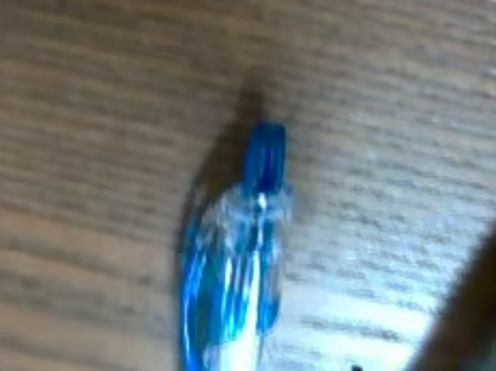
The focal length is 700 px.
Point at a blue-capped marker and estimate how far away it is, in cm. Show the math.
Location: (232, 234)
Opposite edges: (181, 326), (262, 336)
Apparent size = sqrt((262 - 181)^2 + (336 - 326)^2) = 82 px
Actual size ≈ 1.4 cm
Depth = focal length * actual size / apparent size = 700 * 1.4 / 82 = 12.0 cm
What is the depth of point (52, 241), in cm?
11.9
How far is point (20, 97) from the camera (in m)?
0.110
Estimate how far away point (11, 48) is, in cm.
10.7
